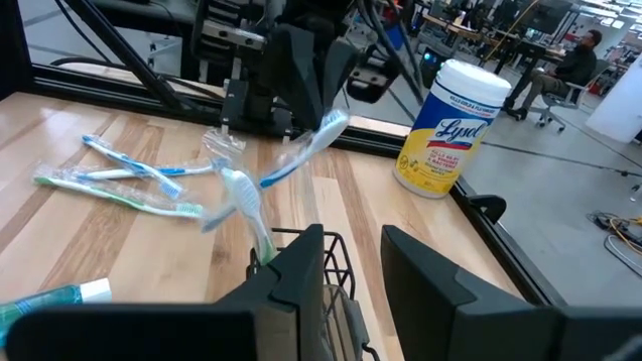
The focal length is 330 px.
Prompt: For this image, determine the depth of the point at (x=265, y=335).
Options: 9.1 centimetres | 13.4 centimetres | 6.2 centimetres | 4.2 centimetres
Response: 4.2 centimetres

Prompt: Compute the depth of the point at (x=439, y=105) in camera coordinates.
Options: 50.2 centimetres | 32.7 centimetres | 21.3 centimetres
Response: 50.2 centimetres

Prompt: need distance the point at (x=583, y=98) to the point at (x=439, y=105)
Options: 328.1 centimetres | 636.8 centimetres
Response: 636.8 centimetres

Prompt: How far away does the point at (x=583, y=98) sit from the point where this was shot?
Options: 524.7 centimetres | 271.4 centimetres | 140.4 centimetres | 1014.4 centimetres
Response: 524.7 centimetres

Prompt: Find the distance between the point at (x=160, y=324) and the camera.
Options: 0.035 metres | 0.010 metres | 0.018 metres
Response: 0.035 metres

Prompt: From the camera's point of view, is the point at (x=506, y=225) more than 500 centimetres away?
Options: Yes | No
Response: No

